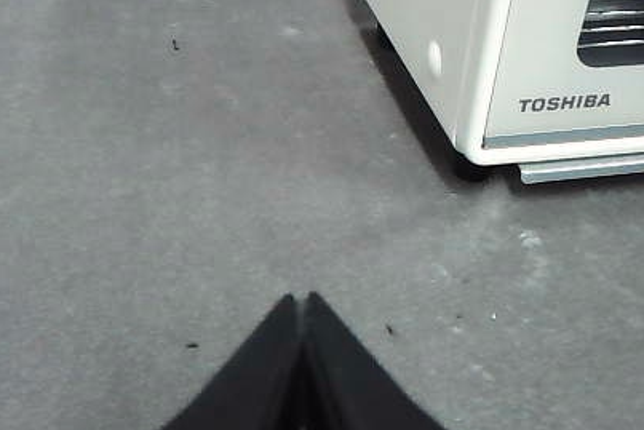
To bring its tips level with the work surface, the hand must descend 118 millimeters.
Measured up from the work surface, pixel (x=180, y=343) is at 0 millimeters.
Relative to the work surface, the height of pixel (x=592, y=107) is 50 millimeters.
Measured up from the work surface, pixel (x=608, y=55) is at 74 millimeters.
